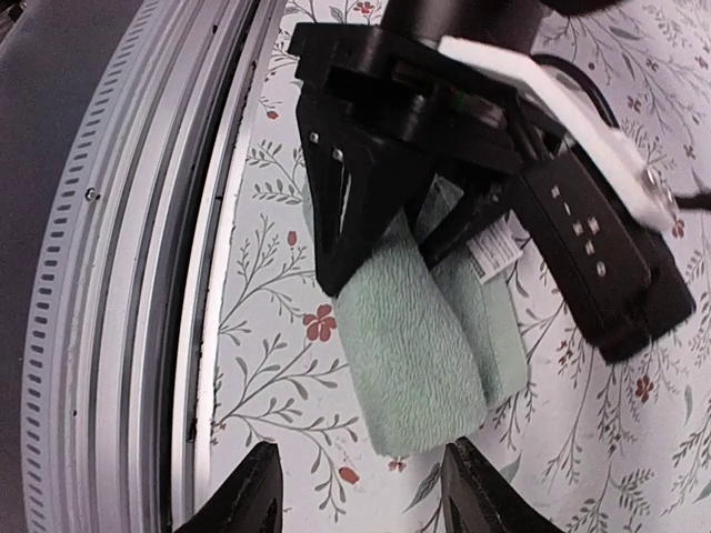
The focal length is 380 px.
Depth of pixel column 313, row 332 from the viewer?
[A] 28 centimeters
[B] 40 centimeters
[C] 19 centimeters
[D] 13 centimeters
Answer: [C] 19 centimeters
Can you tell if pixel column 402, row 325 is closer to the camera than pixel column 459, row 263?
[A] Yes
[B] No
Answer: [A] Yes
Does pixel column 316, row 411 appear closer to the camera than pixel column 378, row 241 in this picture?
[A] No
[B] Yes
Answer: [A] No
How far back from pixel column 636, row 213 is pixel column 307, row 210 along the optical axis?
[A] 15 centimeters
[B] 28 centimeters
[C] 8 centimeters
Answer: [A] 15 centimeters
